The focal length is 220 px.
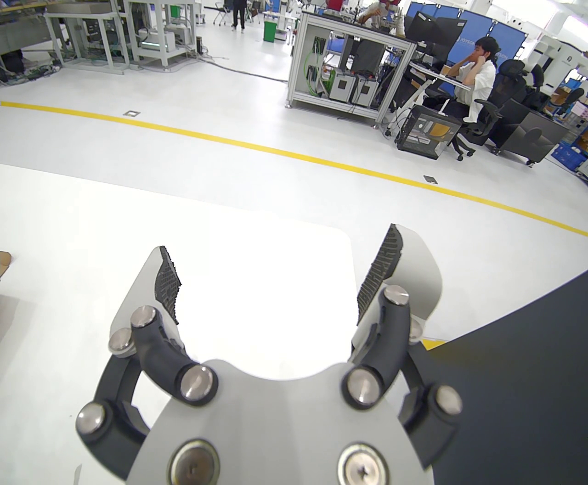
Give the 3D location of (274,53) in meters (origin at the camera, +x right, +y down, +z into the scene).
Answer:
(-0.200, -4.064, 4.669)

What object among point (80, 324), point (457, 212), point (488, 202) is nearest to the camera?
point (80, 324)

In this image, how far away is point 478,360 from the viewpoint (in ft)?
2.123

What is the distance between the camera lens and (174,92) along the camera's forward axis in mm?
2496

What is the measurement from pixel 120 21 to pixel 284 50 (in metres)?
3.638

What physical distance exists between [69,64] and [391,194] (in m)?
4.371

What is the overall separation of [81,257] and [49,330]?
0.370ft

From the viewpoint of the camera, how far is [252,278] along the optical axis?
1.138 feet

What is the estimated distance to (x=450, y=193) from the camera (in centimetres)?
196.3

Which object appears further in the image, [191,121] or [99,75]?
[99,75]

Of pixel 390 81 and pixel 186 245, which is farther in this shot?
pixel 390 81

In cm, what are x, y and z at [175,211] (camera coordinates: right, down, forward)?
(-20.5, -4.8, 41.6)

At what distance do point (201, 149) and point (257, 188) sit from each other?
660mm

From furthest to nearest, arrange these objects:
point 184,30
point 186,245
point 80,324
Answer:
point 184,30
point 186,245
point 80,324

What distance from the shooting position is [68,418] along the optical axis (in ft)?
0.676

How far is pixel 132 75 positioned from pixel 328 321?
380.4 cm

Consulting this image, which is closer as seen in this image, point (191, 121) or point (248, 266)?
point (248, 266)

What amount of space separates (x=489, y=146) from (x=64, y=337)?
4675 millimetres

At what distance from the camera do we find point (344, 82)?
93.40 inches

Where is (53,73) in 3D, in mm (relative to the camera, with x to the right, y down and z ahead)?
(-2961, -2121, 2540)

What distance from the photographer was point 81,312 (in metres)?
0.278

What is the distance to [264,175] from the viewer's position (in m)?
1.681

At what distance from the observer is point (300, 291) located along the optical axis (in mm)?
342
